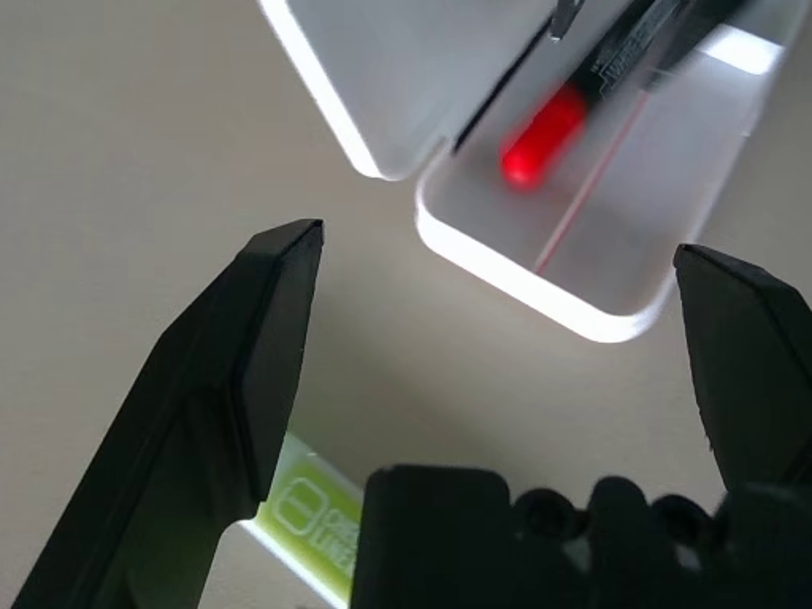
> If this image were shown on a transparent display and viewed from its back, is the lime-green highlighter @ [308, 517] to the right or left of the red cap @ [527, 157]?
Right.
> Between the claim that the red cap @ [527, 157] is further left than the lime-green highlighter @ [308, 517] and the claim that the lime-green highlighter @ [308, 517] is further left than the red cap @ [527, 157], which is mistaken, the second claim or the first claim?
The first claim.
